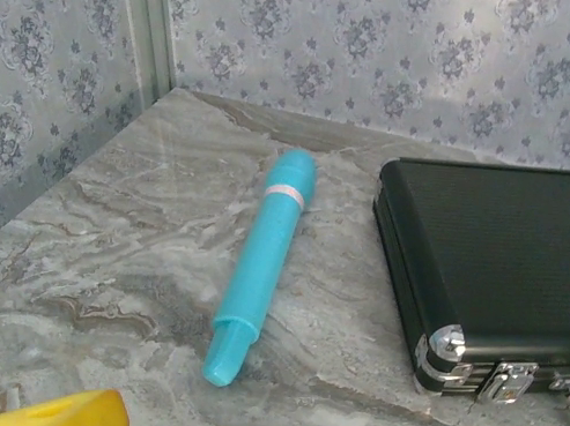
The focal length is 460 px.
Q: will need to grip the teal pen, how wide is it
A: 3.1 centimetres
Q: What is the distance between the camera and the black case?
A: 31.9 centimetres
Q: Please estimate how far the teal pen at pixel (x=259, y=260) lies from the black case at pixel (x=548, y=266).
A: 20.6 centimetres
